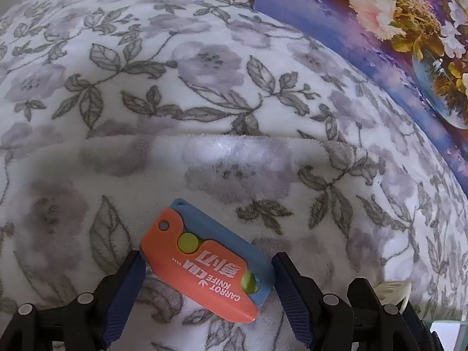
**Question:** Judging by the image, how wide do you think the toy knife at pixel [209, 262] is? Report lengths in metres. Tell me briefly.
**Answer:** About 0.040 meters across.

